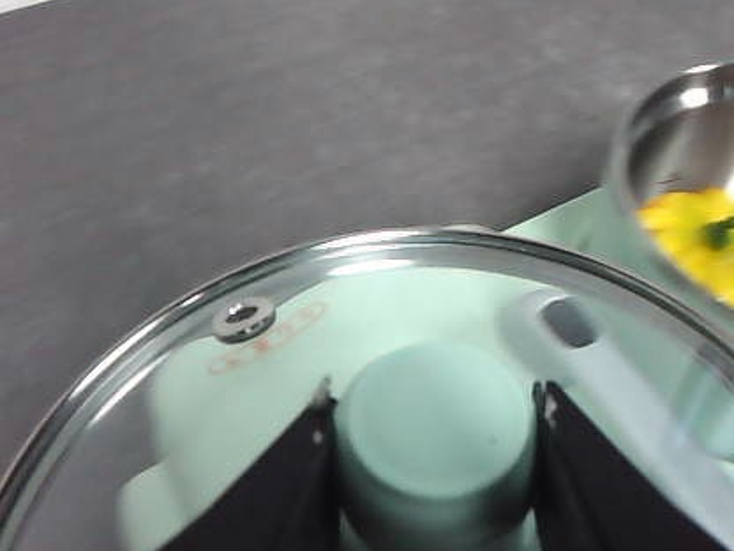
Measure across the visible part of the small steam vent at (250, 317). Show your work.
Physical size ~ 1.4 cm
Edges: (212, 334), (274, 307)
Size in pixels = sqrt((274 - 212)**2 + (334 - 307)**2) = 68 px
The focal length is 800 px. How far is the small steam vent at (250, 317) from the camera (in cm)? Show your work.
Depth = focal length * physical size / size in pixels = 800 * 1.4 / 68 = 16.5 cm
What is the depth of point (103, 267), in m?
0.447
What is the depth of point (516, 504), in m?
0.106
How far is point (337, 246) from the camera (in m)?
0.190
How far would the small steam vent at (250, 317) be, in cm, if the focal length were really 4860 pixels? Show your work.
Depth = focal length * physical size / size in pixels = 4860 * 1.4 / 68 = 100.1 cm
